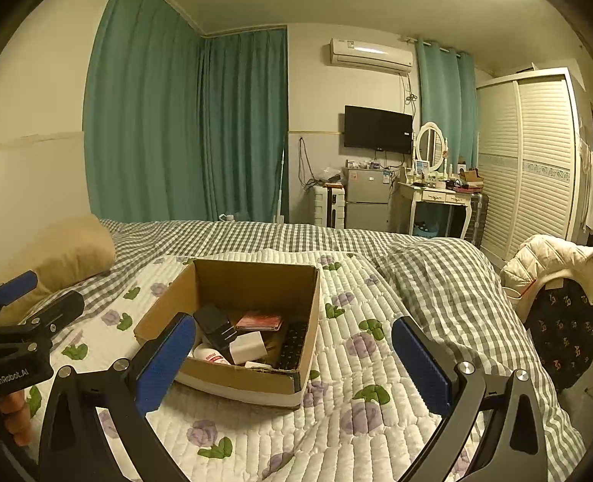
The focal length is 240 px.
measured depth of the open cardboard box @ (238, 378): 210 mm
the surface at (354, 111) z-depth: 2022 mm
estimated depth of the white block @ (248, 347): 304 mm
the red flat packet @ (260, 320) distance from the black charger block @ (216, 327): 84 mm
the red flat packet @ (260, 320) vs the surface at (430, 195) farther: The surface at (430, 195)
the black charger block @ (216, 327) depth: 304 mm
